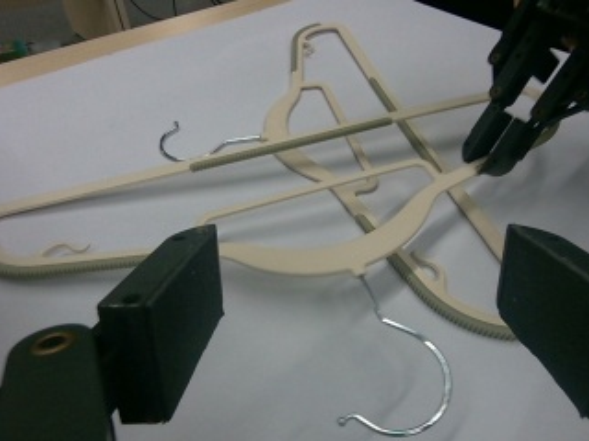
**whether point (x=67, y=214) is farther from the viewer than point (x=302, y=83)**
no

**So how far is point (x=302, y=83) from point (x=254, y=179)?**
14.3 cm

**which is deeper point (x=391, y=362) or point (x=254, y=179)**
point (x=254, y=179)

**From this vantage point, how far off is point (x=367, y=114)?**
35.4 cm

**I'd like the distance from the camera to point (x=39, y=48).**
178.6 cm

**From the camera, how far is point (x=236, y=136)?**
33.0 cm

